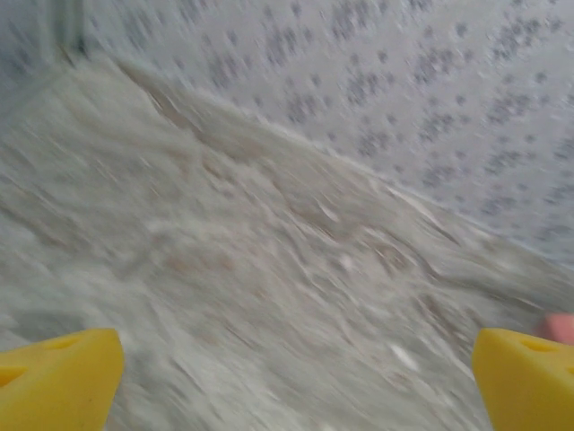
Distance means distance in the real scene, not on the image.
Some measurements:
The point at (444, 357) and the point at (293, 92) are 371 mm apart.
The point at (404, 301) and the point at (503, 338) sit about 334 mm from each other.
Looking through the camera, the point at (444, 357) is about 374 mm away.
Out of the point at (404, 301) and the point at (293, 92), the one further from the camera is the point at (293, 92).
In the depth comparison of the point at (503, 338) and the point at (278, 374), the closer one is the point at (503, 338).
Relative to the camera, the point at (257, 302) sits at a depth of 325 mm.
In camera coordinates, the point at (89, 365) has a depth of 81 mm.
